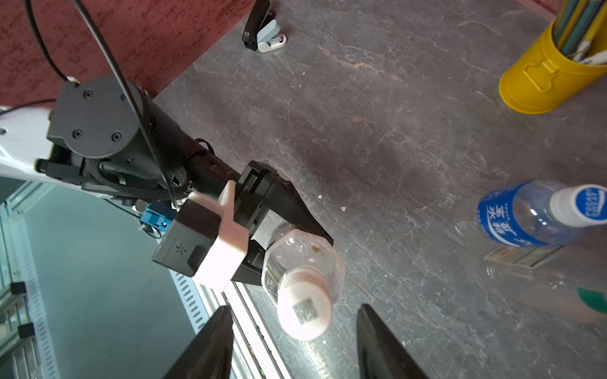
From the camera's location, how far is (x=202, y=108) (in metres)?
0.546

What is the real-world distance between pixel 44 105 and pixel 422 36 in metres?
0.579

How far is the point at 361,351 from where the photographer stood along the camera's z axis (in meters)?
0.091

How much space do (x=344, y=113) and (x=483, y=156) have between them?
247 mm

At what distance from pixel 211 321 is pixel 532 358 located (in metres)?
0.477

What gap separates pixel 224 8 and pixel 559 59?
0.660 meters

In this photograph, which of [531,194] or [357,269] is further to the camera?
[357,269]

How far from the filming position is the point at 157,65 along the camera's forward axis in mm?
584

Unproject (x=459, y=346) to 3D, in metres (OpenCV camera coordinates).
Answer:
(0.235, 0.220, 0.365)

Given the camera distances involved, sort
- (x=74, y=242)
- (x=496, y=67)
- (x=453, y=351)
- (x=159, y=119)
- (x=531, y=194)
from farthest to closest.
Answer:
1. (x=74, y=242)
2. (x=496, y=67)
3. (x=453, y=351)
4. (x=531, y=194)
5. (x=159, y=119)

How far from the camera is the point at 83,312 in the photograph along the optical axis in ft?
1.659

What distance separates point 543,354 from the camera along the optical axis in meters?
0.345

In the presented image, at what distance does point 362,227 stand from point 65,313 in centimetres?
70.0

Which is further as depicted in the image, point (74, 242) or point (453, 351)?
point (74, 242)

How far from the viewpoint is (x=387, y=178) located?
0.432 meters

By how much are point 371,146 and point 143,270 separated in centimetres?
54.0

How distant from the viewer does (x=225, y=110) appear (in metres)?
0.532

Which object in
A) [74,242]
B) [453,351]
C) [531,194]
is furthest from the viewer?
[74,242]

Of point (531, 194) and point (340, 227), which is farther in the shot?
point (340, 227)

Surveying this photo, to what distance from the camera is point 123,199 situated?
0.212 meters

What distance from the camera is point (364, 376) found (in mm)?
88

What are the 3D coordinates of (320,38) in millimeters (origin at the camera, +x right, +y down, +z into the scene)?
(37, -314, 516)

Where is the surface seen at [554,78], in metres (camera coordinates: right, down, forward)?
(0.338, -0.140, 0.330)
